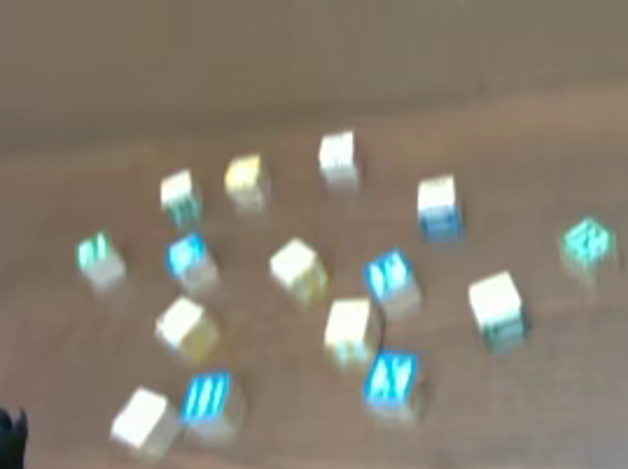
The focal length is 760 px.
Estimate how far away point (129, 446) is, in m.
0.534
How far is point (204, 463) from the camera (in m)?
0.505
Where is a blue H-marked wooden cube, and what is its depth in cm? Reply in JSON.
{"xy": [213, 397], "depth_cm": 50.5}
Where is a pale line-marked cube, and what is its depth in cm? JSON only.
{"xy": [145, 423], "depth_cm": 50.7}
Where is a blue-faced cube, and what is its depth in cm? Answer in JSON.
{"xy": [391, 274], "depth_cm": 54.2}
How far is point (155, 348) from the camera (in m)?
0.598
